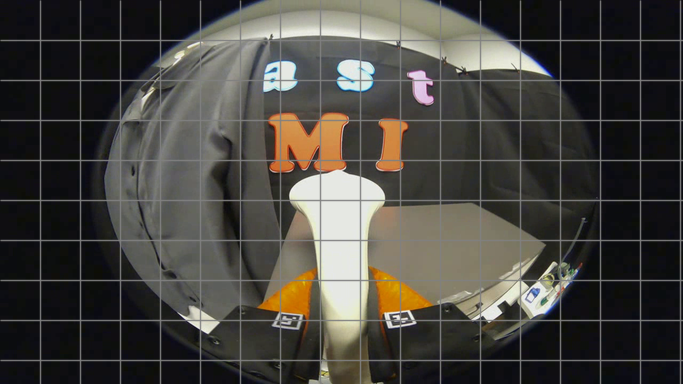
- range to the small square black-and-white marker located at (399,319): 61 millimeters.
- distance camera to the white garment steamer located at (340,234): 125 millimeters.
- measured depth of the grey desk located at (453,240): 297 millimeters.
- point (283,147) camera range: 724 millimeters.
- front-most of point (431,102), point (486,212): Point (486,212).
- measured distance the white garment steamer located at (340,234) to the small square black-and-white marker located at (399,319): 79 millimeters.
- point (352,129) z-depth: 839 millimeters.
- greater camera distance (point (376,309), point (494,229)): Point (494,229).
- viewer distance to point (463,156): 1048 millimeters.
